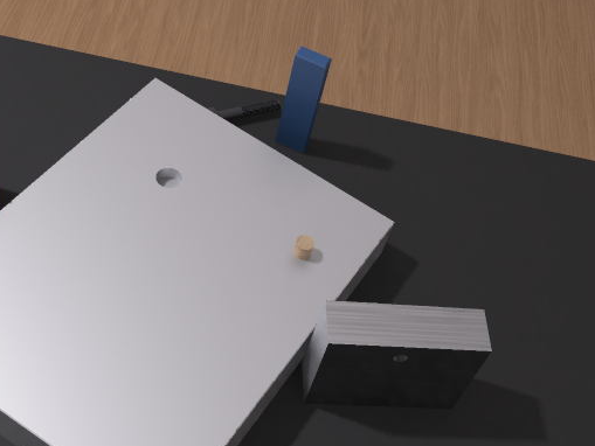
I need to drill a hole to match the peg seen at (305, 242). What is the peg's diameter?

around 0.8 centimeters

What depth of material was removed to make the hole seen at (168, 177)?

around 0.7 centimeters

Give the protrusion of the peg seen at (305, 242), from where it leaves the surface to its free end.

around 0.8 centimeters

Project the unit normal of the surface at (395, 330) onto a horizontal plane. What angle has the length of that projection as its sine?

around 0°

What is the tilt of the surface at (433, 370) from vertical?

around 0°

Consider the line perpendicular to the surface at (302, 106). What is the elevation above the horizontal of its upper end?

around 0°

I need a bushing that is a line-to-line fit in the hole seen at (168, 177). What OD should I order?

around 1.2 centimeters

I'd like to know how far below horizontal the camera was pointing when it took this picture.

around 52°

